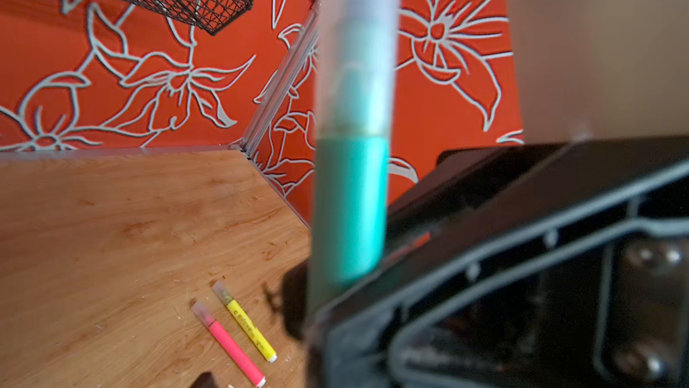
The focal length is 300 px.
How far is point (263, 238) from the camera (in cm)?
59.8
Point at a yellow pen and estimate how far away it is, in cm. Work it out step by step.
Location: (235, 310)
Endpoints: (215, 282), (274, 360)
Size in the image = √((274 - 215)² + (360 - 282)²) = 98 px
True size ≈ 13.5 cm
Distance = focal length · true size / size in the image = 300 · 13.5 / 98 = 41.3 cm
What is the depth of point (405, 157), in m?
0.655
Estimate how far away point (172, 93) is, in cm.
56.2
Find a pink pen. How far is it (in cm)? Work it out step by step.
Location: (253, 373)
Endpoints: (194, 303), (263, 385)
Size in the image = √((263 - 194)² + (385 - 303)²) = 107 px
True size ≈ 13.5 cm
Distance = focal length · true size / size in the image = 300 · 13.5 / 107 = 37.9 cm
